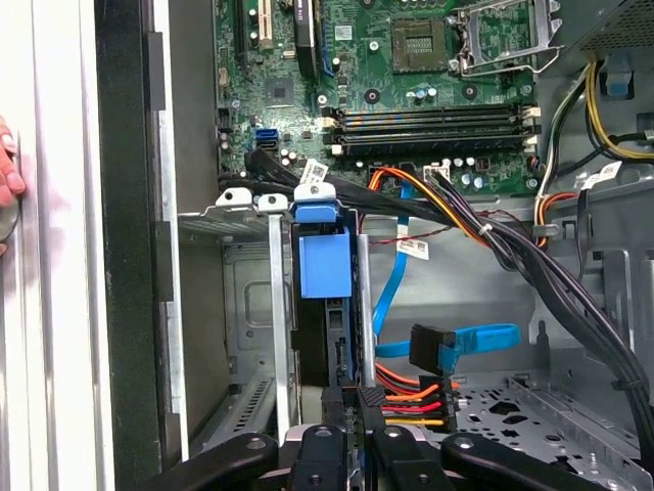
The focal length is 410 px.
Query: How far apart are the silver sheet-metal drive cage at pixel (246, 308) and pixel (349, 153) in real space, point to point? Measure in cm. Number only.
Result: 14.4
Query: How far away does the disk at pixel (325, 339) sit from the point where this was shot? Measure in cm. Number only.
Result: 17.4
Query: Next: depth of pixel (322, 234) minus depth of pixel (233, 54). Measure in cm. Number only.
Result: -14.2
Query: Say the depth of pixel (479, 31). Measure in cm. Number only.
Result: 31.0
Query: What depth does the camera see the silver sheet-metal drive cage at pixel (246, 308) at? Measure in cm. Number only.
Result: 32.4
